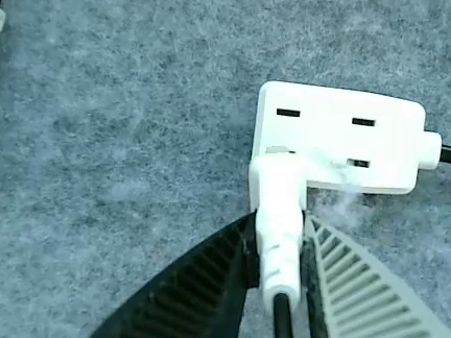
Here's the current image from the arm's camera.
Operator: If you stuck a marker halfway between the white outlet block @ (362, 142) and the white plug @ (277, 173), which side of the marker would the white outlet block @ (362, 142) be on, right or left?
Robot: Right.
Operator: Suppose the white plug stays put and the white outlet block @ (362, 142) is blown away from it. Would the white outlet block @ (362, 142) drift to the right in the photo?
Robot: Yes.
